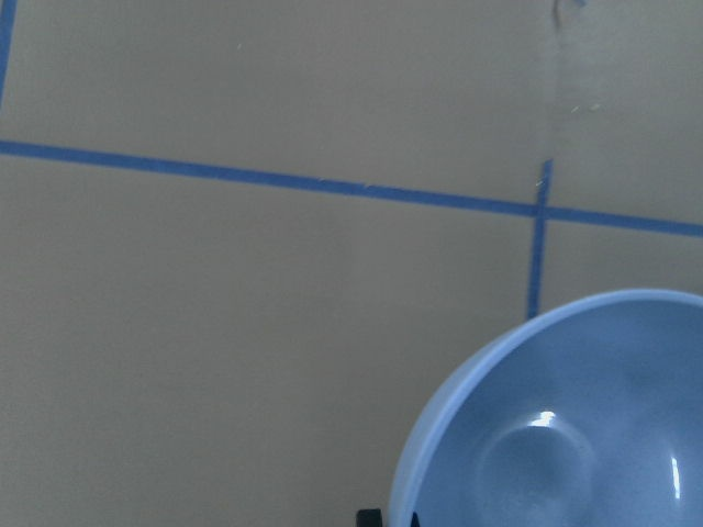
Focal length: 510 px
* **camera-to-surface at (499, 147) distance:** 364 millimeters
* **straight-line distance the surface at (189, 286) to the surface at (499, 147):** 236 millimeters
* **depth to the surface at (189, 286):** 340 millimeters
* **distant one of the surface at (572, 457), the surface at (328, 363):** the surface at (328, 363)
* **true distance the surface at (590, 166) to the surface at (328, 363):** 237 millimeters
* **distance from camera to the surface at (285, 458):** 341 millimeters
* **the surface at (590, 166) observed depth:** 372 millimeters
